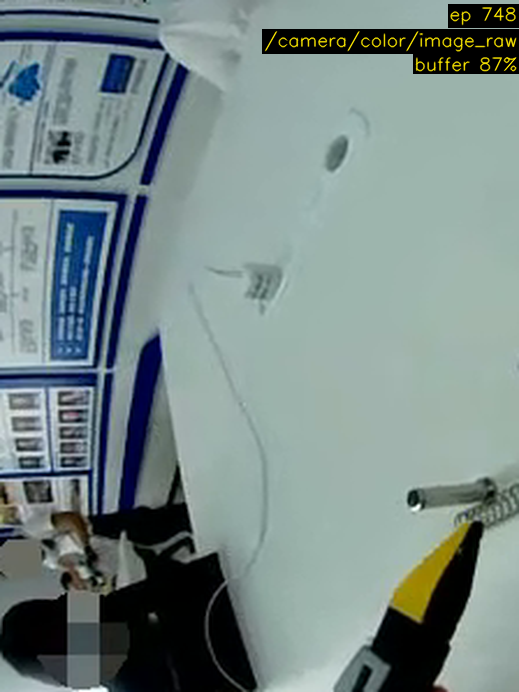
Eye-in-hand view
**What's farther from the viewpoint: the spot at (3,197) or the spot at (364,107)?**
the spot at (3,197)

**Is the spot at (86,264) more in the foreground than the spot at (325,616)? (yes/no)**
no

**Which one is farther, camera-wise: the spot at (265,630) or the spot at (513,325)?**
the spot at (265,630)

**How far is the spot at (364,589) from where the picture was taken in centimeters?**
about 35.7 cm

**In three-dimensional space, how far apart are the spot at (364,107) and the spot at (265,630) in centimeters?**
about 61.5 cm

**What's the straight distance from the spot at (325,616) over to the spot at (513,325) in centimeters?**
about 33.0 cm

